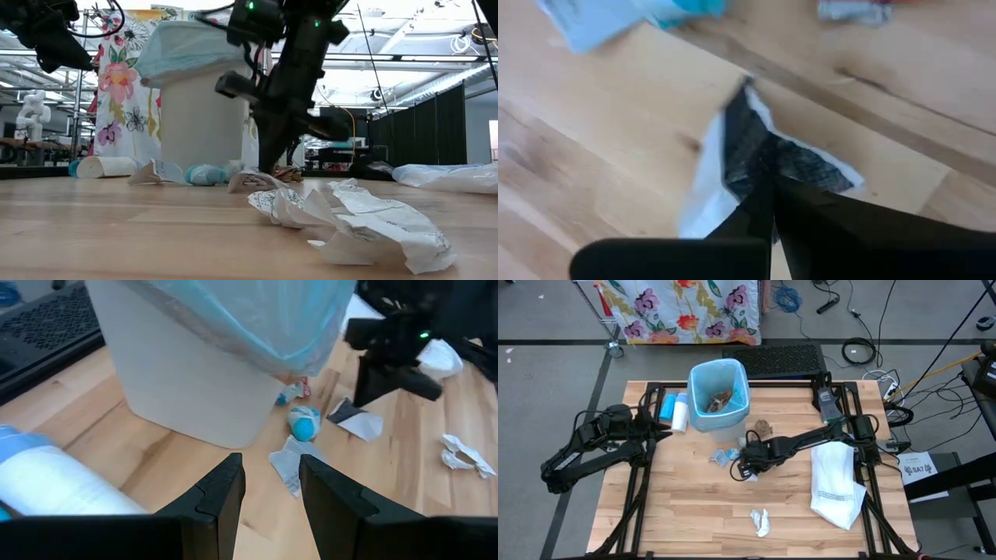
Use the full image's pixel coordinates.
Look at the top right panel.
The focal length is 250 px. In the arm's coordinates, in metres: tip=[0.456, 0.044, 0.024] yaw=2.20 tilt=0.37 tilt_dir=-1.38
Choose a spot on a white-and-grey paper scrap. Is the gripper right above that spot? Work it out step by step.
White-and-grey paper scrap: at (731, 167)
Going straight down, the gripper lands at: (783, 169)
Gap right in the picture ≈ -0.021 m
Gap up in the picture ≈ 0.005 m
Picture right, in the arm's axes = (cos(yaw), sin(yaw)) = (cos(2.20), sin(2.20)) = (-0.589, 0.808)
Picture up, in the arm's axes = (-sin(yaw), cos(yaw)) = (-0.808, -0.589)
Move = gap right · picture right + gap up · picture up = -0.021 · (-0.589, 0.808) + 0.005 · (-0.808, -0.589) = (0.008, -0.020) m
Target = tip + move = (0.456, 0.044) + (0.008, -0.020) = (0.464, 0.024) m
Distance to move = √(0.008² + (-0.020)²) = 0.022 m
Lined up (within 0.02 m)? 0.022 ≥ 0.02, so no
